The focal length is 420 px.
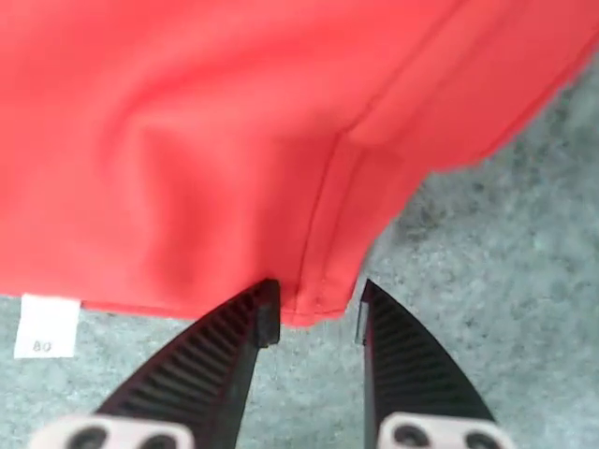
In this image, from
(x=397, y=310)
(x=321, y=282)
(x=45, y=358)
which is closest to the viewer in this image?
(x=397, y=310)

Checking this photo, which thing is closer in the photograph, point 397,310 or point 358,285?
point 397,310

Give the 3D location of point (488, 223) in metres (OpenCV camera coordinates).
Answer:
(0.060, 0.001, 0.133)

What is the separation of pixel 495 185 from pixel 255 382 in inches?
4.84

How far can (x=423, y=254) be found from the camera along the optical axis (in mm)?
140

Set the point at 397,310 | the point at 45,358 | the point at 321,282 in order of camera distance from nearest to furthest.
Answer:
the point at 397,310 → the point at 321,282 → the point at 45,358

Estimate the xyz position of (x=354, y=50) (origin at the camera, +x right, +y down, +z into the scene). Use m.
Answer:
(0.014, -0.042, 0.104)

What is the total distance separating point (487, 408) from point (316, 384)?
107mm

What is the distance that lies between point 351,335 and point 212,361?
0.254ft

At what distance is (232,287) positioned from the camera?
14.7cm

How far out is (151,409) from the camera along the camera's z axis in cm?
8.1

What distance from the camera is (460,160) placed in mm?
118

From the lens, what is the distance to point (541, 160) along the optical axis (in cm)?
12.1

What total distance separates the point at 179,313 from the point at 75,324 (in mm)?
47

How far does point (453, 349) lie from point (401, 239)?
56 mm

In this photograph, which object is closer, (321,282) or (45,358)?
(321,282)

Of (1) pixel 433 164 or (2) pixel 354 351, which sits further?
(2) pixel 354 351

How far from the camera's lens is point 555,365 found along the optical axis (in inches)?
6.43

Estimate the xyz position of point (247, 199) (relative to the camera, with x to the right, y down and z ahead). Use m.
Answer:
(-0.015, -0.006, 0.128)

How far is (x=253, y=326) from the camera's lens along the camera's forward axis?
0.377 feet

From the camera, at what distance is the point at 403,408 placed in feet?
0.27

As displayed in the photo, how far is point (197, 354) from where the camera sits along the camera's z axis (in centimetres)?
9.8

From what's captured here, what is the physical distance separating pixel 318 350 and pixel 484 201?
0.275ft
